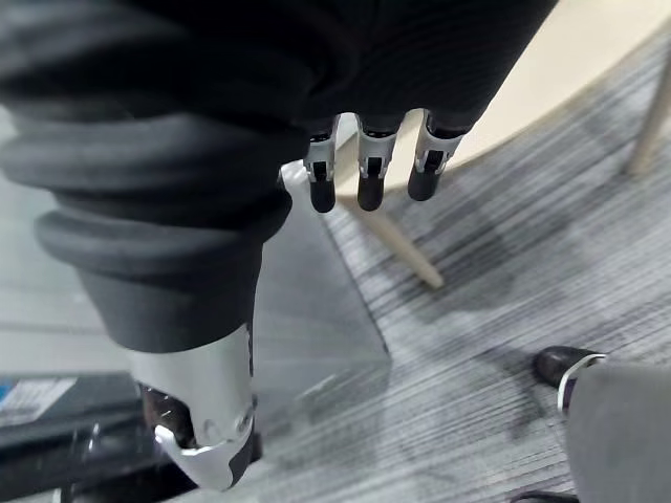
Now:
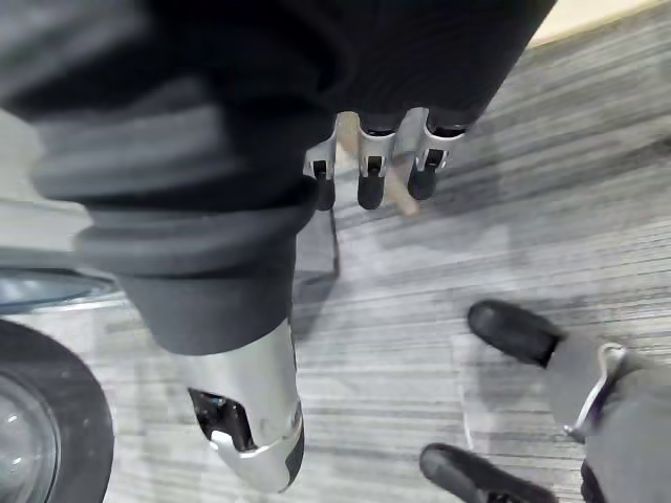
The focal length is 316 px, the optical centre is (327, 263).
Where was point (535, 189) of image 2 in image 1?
[536, 236]
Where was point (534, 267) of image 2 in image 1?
[570, 300]
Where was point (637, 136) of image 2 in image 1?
[597, 175]
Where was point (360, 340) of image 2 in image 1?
[437, 423]
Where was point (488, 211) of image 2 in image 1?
[506, 265]
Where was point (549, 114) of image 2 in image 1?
[519, 181]
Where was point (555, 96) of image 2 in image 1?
[517, 168]
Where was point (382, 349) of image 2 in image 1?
[463, 426]
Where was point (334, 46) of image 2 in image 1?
on the gripper
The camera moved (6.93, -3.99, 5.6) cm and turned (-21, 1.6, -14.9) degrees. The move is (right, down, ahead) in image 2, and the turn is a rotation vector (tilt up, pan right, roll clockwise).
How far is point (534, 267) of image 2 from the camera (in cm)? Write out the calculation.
In image 1: (570, 300)
Lens distortion: small
Corrected for the turn = (570, 300) rotated by (21, -1.6, 14.9) degrees = (552, 244)
Shift in y = 244 - 267 = -23 px
Pixels from centre = 244 - 263 = -19 px
Depth = (focal length * move down - pixels from centre * move ahead) / shift = (316 * (-3.99) - (-19) * 5.6) / (-23) = (-1260.84 - (-106.4)) / (-23) = -1154.44 / (-23) = 50.2 cm
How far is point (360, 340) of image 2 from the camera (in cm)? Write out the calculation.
In image 1: (437, 423)
Lens distortion: small
Corrected for the turn = (437, 423) rotated by (21, -1.6, 14.9) degrees = (390, 314)
Shift in x = 390 - 360 = 30 px
Pixels from centre = 390 - 327 = 63 px
Depth = (focal length * move right - pixels from centre * move ahead) / shift = (316 * 6.93 - 63 * 5.6) / 30 = (2189.88 - 352.8) / 30 = 1837.08 / 30 = 61.2 cm
